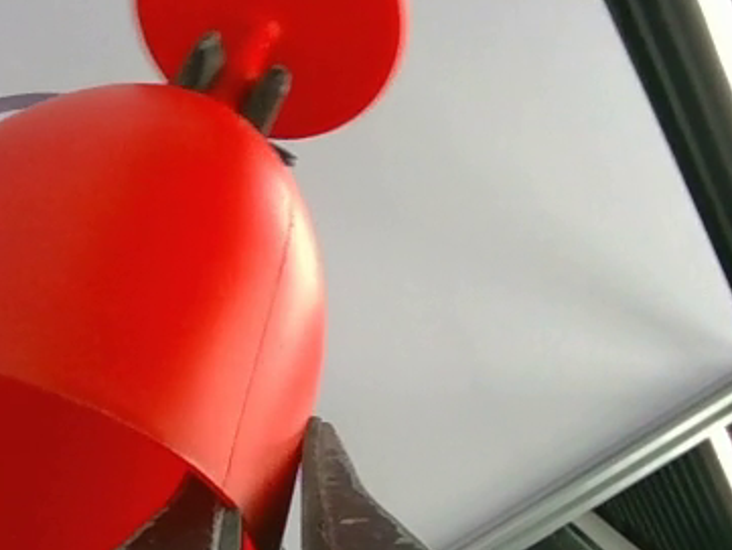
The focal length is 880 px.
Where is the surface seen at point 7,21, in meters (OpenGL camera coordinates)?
(-0.300, 0.211, -0.719)

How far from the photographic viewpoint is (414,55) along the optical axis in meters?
0.799

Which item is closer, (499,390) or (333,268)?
(333,268)

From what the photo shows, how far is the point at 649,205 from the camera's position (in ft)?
2.860

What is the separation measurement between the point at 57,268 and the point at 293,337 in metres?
0.038

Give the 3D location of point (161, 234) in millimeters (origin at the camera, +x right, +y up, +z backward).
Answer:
(-29, 6, -121)

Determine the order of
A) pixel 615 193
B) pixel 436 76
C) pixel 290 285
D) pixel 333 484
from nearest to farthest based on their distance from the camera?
pixel 333 484, pixel 290 285, pixel 436 76, pixel 615 193

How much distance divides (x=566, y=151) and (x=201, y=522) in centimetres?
78.9

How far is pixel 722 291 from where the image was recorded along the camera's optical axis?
90.5cm

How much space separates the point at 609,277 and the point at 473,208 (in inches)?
6.14

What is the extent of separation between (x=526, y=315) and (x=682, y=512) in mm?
4267

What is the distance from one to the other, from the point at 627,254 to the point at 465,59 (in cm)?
24.7

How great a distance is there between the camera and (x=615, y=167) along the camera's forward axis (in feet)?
2.815

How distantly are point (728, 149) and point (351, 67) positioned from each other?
278.8cm

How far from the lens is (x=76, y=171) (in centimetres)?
12.6

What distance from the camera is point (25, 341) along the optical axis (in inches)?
3.86

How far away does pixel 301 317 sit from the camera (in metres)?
0.139

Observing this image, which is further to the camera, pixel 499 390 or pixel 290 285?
pixel 499 390

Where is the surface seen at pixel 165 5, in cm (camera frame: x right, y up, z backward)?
(-5.4, 7.1, -23.4)

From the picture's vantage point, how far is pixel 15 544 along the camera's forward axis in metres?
0.142

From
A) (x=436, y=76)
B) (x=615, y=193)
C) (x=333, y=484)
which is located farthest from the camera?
(x=615, y=193)

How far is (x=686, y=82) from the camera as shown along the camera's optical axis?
2811 millimetres
